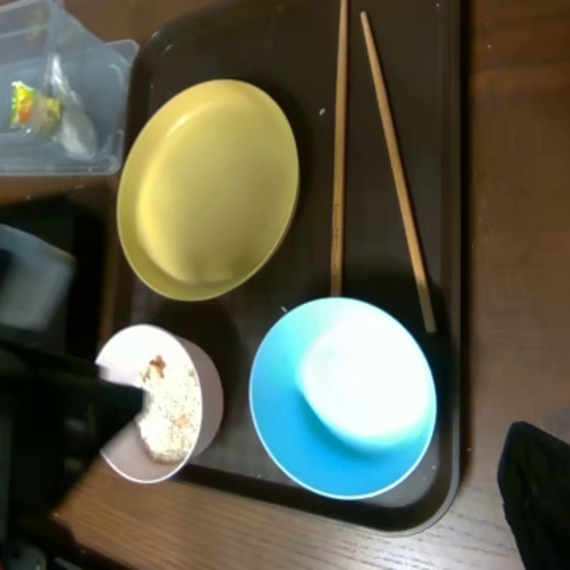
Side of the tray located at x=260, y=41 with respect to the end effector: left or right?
right
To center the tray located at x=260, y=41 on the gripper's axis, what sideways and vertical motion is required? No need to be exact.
2 cm to the right / 8 cm up
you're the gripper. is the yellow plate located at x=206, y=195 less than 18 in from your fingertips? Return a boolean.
true
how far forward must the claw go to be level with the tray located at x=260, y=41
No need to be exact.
~40 cm
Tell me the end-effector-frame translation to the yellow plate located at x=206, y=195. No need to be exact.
3 cm to the left / 4 cm down / 36 cm forward
